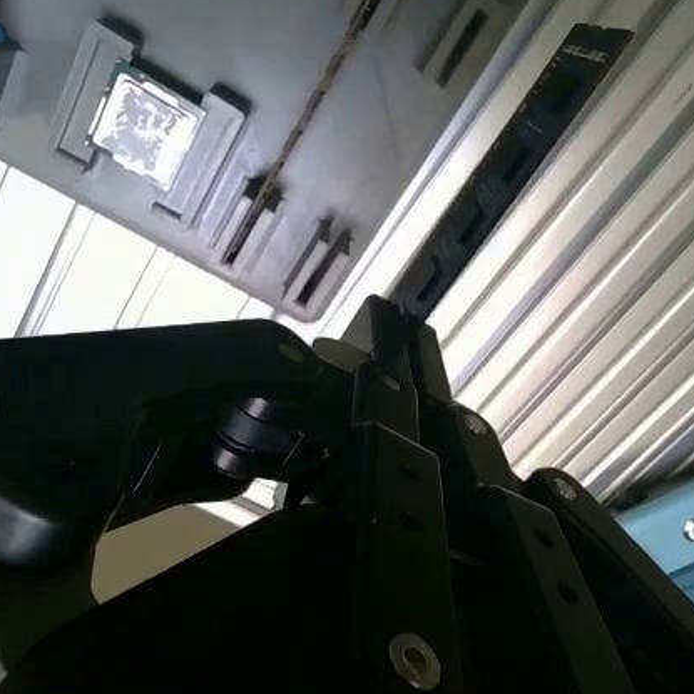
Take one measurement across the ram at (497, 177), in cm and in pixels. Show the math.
Actual size ≈ 7.2 cm
Edge pixels: (404, 306), (605, 29)
Size in pixels = sqrt((605 - 404)^2 + (306 - 29)^2) = 342 px
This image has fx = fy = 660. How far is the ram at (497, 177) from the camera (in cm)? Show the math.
Distance = focal length * actual size / size in pixels = 660 * 7.2 / 342 = 13.9 cm
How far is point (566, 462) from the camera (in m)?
0.371
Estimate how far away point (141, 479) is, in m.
0.089
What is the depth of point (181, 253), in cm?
29.9
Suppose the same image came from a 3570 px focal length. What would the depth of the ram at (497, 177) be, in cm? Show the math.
Distance = focal length * actual size / size in pixels = 3570 * 7.2 / 342 = 75.2 cm
